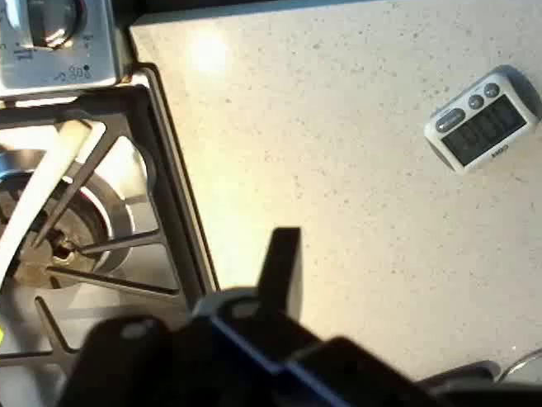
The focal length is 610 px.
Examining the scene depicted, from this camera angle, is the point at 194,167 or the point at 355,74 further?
the point at 194,167

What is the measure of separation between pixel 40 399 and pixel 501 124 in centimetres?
60.0

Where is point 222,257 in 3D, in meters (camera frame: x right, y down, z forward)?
(-0.046, 0.052, 0.601)

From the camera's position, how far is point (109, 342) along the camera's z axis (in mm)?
109

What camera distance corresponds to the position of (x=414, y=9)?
1.472 feet

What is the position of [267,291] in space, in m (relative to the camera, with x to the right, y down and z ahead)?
(0.000, 0.018, 0.127)

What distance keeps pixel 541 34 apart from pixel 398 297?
0.28m

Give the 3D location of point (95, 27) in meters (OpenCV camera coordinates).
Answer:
(-0.136, -0.139, 0.494)

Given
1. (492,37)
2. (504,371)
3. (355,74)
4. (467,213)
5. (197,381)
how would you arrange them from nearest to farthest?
(197,381) → (492,37) → (355,74) → (467,213) → (504,371)

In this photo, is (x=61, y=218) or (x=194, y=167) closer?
(x=194, y=167)

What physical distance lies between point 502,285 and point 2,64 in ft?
1.59

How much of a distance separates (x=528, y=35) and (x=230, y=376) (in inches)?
16.53

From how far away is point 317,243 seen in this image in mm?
577

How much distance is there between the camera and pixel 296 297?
0.14m

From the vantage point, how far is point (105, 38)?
1.626ft

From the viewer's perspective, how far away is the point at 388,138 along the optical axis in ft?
1.67

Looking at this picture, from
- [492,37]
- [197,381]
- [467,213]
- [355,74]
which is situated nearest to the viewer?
[197,381]

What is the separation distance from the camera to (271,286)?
0.422 ft

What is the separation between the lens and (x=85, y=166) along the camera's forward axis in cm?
56.2

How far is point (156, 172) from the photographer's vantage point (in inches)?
21.43

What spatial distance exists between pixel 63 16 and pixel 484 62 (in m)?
0.33

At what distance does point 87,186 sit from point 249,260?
164 millimetres

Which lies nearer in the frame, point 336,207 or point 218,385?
point 218,385
